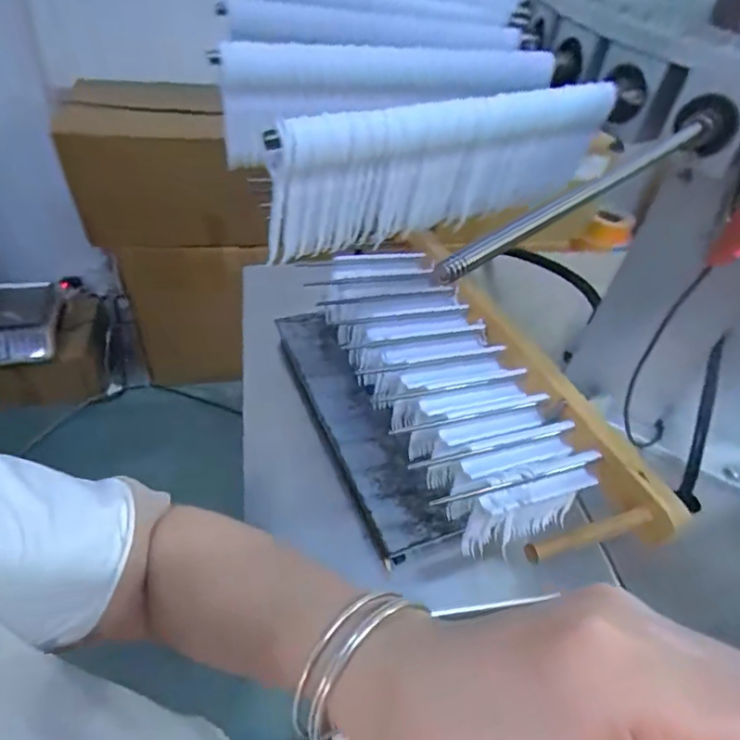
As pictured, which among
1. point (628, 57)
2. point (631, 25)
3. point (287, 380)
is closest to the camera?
point (628, 57)

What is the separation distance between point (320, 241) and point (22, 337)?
1.527 meters

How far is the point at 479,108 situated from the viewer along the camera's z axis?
263 millimetres

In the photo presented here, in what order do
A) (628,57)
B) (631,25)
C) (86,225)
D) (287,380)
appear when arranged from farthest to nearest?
1. (86,225)
2. (287,380)
3. (631,25)
4. (628,57)

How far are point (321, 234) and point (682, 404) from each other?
44.1 cm

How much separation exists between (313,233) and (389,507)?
0.838 feet

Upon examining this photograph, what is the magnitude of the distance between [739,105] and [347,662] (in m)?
0.322

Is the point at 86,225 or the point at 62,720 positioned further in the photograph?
the point at 86,225

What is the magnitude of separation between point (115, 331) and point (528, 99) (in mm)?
1777

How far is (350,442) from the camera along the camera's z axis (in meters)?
0.471

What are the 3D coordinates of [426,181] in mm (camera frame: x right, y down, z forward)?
(29, -99, 275)

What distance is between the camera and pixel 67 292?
5.504ft

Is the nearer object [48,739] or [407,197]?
[48,739]

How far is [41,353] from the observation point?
148.4 cm

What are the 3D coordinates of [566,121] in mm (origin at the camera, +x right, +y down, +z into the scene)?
(111, -142, 299)

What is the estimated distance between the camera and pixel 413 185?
10.65 inches

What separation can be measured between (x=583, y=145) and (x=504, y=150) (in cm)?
6.5

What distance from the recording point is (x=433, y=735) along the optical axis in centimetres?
14.3

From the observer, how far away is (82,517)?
0.251 metres

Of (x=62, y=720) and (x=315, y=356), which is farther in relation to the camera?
(x=315, y=356)

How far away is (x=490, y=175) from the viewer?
11.78 inches

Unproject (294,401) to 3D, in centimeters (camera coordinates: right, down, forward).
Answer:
(-9.8, 4.0, 68.0)

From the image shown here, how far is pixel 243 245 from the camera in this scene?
1403 millimetres
